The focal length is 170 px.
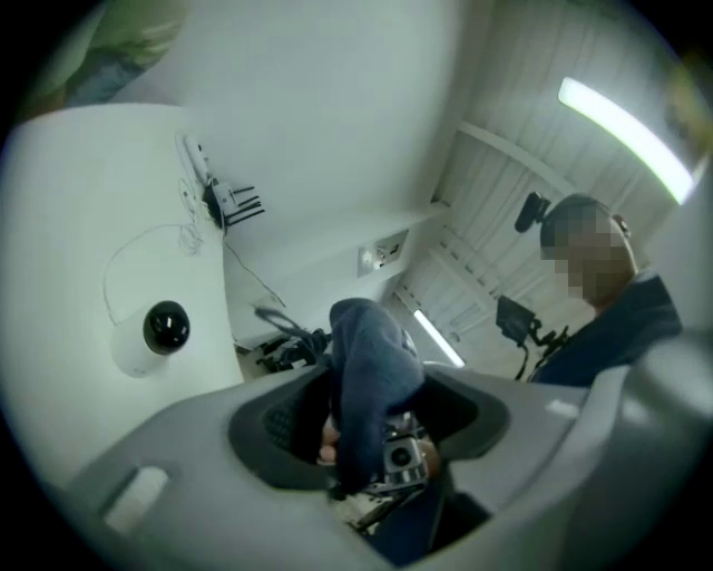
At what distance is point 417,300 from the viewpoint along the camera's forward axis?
3294mm

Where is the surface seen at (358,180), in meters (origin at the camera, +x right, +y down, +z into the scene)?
(-0.030, -0.753, 1.105)

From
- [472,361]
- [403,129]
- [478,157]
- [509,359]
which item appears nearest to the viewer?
[403,129]

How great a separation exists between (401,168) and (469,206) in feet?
2.982

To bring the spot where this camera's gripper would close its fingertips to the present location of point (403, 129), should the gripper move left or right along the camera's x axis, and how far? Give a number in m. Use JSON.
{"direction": "right", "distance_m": 0.288}

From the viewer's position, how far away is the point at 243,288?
1.022 meters

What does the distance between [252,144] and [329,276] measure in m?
1.109

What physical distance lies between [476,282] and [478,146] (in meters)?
1.525

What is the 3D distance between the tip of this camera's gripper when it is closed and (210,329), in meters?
0.437

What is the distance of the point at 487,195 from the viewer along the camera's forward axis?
1.314 m

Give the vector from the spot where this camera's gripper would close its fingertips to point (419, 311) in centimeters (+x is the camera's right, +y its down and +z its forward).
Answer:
(94.8, 41.9, 258.5)

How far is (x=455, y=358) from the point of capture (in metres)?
2.344

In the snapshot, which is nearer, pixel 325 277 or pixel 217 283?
pixel 217 283

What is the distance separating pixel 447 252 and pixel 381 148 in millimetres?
1595

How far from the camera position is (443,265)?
205.8cm

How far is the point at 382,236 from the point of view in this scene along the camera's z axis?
1.445 meters

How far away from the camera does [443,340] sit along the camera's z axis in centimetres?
248.6

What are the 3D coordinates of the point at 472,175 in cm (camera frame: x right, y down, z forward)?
(111.1, -108.5, 132.8)

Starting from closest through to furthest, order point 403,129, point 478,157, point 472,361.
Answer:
point 403,129 < point 478,157 < point 472,361

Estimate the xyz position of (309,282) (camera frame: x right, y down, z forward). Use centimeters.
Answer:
(-45.1, -0.7, 138.5)

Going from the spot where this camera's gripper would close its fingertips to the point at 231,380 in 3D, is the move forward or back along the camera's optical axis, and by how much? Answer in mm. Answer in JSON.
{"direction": "forward", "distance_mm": 185}

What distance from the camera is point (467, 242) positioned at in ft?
5.790

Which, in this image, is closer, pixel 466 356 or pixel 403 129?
pixel 403 129

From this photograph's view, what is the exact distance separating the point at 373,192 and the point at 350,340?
4.586ft

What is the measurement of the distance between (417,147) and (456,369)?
1.578 meters

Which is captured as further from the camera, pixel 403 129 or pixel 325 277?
pixel 325 277

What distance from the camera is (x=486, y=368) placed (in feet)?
7.193
